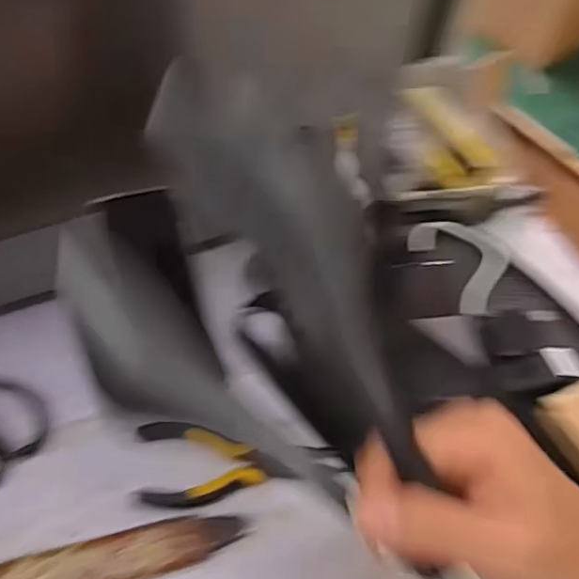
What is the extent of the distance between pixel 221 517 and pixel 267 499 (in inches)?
1.44

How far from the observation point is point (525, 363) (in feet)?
1.54

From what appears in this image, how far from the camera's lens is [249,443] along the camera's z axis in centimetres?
43.9

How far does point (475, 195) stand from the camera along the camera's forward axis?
0.58m

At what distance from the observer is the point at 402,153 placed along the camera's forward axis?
0.59 meters

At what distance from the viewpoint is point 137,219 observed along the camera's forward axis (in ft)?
1.53

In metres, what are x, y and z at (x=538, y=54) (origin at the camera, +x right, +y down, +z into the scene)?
(0.754, -0.694, 2.062)

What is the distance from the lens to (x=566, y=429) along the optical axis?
0.43 metres

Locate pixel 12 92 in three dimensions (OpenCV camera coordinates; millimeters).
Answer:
(-337, -230, 732)

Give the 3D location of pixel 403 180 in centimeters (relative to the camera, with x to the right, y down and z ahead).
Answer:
(10.3, -9.4, 58.2)

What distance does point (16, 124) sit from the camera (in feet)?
2.44

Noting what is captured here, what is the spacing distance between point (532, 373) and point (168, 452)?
11.50 inches

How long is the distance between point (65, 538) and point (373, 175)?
403 millimetres

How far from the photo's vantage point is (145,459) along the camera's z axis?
43.1cm

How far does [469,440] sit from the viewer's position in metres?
0.24
